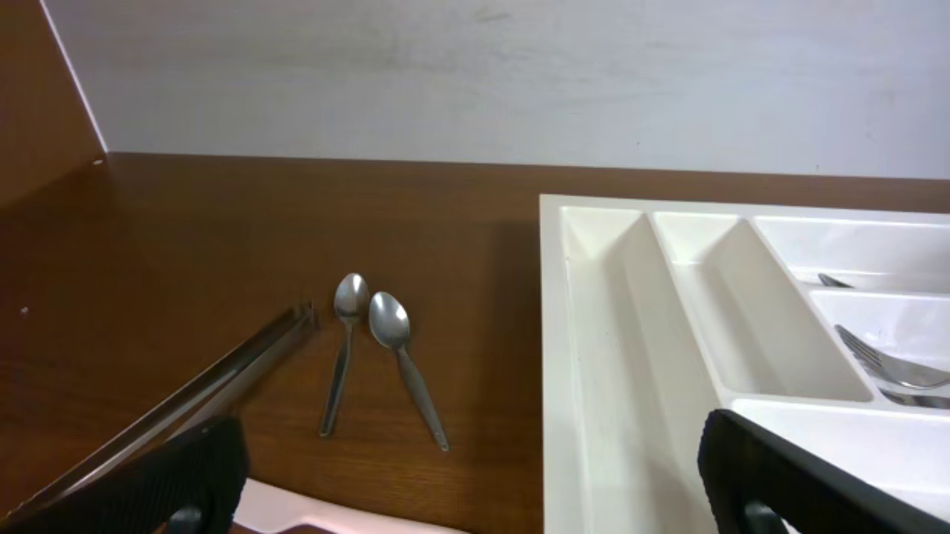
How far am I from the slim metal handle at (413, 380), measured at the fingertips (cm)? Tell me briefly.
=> approx 23.5 cm
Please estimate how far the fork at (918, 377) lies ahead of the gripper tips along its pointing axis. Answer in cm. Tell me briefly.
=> It's 18.6 cm.
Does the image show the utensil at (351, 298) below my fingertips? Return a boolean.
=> False.
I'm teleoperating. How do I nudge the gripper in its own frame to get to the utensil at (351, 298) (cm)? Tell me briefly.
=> Shift 9.8 cm left, 11.5 cm down and 25.7 cm forward.
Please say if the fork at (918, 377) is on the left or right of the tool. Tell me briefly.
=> From what I can see, right.
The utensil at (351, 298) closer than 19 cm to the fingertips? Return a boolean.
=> False
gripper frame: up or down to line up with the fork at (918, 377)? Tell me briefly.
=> The gripper should go down.
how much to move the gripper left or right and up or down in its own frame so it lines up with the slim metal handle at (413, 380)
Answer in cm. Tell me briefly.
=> Move 4.2 cm left and 13.7 cm down.
